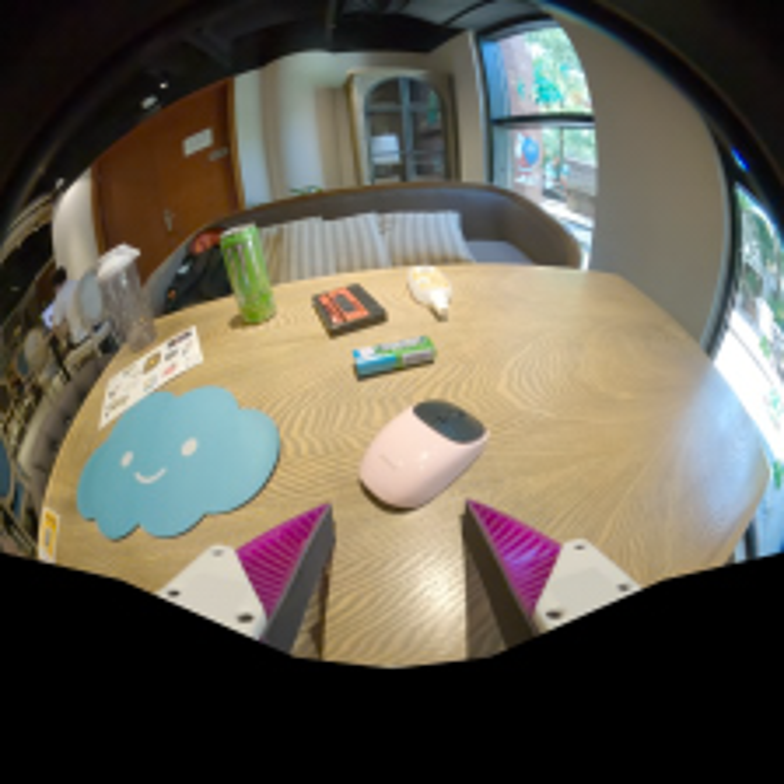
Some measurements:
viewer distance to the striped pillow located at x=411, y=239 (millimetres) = 1091
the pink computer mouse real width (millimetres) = 57
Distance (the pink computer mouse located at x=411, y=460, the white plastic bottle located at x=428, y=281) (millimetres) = 315
